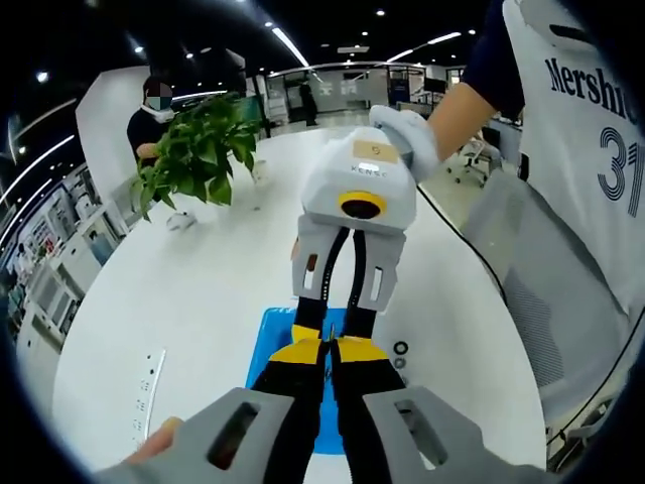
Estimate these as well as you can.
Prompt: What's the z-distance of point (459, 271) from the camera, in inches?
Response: Close to 12.3 in.

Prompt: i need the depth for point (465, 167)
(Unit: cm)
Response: The camera is 232.7 cm from point (465, 167).

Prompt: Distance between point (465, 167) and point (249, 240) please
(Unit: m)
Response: Roughly 2.975 m in a straight line.

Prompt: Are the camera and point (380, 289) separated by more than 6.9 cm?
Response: yes

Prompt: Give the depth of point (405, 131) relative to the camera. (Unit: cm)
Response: 11.7 cm.

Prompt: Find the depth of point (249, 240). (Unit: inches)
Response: It's about 18.1 in away.

